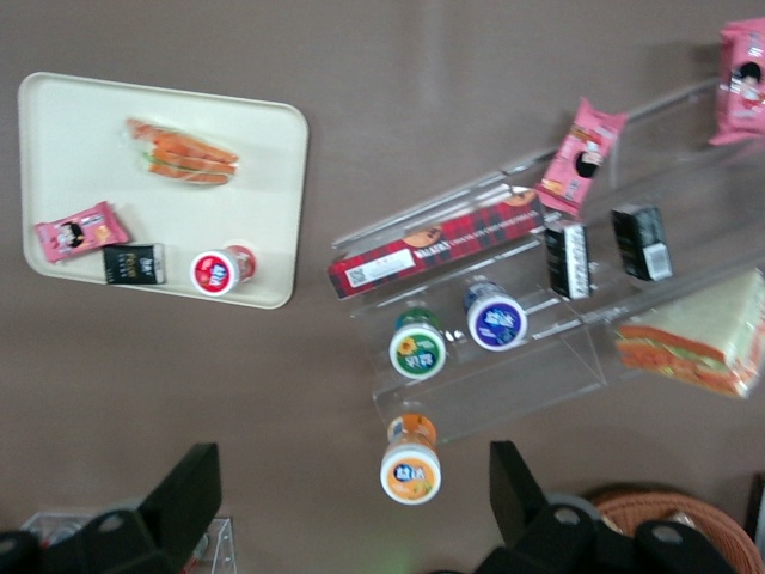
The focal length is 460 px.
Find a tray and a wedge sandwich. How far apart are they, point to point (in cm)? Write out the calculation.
Tray: at (73, 127), depth ~ 60.1 cm
Wedge sandwich: at (698, 337), depth ~ 37.5 cm
Difference across the image ~ 71.6 cm
Depth difference = 60.1 - 37.5 = 22.6 cm
Distance = sqrt(difference across the image**2 + depth difference**2) = sqrt(71.6**2 + 22.6**2) = 75.1 cm
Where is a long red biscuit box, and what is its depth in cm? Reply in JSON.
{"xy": [438, 242], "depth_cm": 49.3}
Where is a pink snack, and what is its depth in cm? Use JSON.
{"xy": [80, 232], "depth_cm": 59.2}
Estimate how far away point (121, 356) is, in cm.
66.3
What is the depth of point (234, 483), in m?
0.693
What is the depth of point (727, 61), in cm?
49.1
